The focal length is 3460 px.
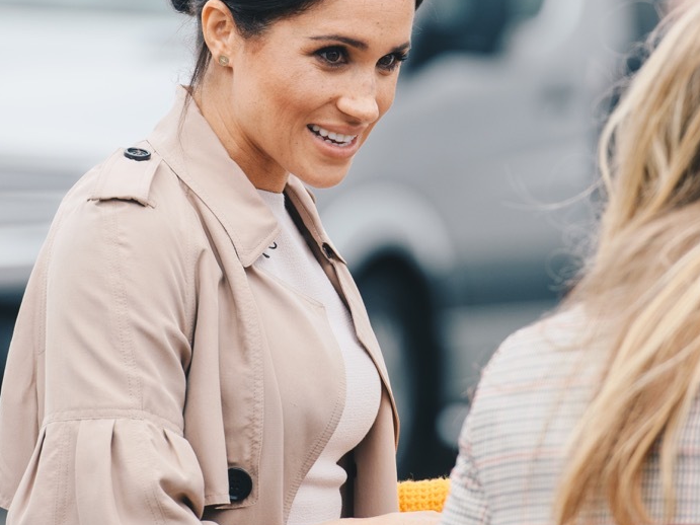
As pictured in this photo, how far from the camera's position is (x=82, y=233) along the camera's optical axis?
3.93 m

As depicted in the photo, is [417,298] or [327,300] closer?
[327,300]

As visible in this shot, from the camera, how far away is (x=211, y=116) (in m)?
4.44

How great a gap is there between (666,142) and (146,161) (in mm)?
880

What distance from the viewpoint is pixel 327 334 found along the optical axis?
4.32 meters

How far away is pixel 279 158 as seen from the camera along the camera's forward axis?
4.42 meters

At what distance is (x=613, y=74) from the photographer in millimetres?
13402

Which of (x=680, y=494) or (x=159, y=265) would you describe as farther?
(x=159, y=265)

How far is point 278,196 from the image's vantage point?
15.0 ft

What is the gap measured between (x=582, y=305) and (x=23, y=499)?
739 mm

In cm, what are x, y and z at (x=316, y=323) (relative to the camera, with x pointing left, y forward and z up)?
(4, 430, -8)

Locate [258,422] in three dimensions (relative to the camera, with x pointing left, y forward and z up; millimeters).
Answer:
(106, 4028, -186)

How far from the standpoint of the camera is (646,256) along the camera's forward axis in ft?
11.2

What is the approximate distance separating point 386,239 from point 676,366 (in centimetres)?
932

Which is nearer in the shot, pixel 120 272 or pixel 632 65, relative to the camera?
pixel 120 272

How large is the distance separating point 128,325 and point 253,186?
0.60 meters

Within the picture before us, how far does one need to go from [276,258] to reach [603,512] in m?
1.15

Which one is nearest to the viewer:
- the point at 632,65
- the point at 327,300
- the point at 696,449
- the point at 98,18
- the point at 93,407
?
the point at 696,449

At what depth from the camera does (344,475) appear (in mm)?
4408

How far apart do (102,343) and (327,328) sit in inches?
22.5

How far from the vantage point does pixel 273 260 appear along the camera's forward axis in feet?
14.2

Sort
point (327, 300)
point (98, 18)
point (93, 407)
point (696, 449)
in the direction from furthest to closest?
point (98, 18) → point (327, 300) → point (93, 407) → point (696, 449)

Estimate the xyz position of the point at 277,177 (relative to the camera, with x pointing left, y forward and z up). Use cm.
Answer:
(10, 455, 11)
